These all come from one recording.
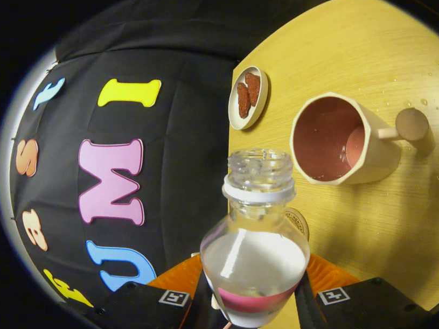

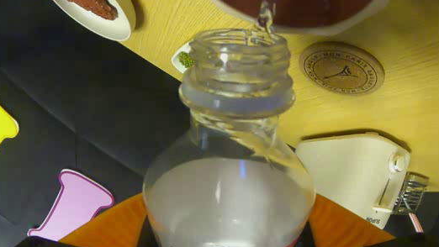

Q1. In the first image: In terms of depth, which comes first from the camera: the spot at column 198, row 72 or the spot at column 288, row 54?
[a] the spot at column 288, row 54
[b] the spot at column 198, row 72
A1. [a] the spot at column 288, row 54

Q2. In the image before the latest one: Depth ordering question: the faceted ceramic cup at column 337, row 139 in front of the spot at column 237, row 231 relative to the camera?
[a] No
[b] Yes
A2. [a] No

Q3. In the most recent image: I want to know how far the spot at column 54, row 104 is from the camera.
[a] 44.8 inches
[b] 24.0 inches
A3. [b] 24.0 inches

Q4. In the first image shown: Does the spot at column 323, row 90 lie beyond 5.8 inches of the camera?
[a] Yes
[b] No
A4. [a] Yes

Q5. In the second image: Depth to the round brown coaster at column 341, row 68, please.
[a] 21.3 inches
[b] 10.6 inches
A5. [b] 10.6 inches

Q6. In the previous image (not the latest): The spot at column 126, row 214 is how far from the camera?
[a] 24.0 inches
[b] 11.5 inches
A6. [a] 24.0 inches

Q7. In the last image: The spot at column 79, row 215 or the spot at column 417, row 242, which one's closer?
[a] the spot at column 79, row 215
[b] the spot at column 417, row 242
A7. [b] the spot at column 417, row 242

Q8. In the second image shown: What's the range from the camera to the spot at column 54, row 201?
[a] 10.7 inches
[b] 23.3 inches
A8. [b] 23.3 inches

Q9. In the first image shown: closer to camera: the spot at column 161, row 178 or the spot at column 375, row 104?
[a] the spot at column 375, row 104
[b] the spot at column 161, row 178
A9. [a] the spot at column 375, row 104

